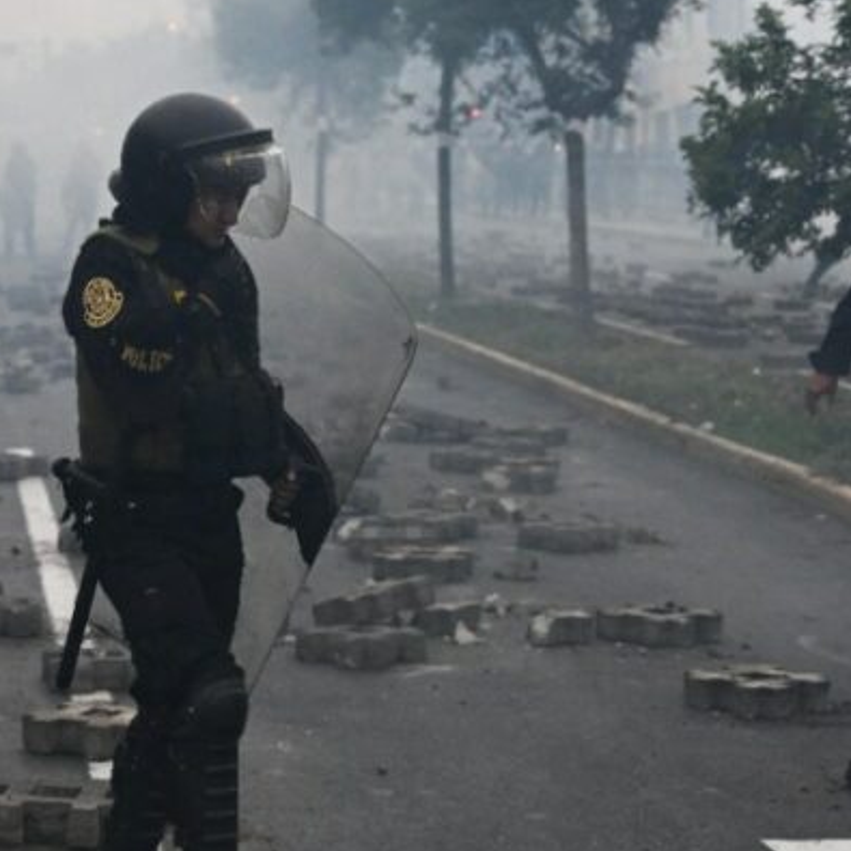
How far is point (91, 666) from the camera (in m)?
8.359
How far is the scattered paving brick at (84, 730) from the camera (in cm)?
748.0
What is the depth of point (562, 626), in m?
9.328
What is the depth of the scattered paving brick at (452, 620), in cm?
954.7
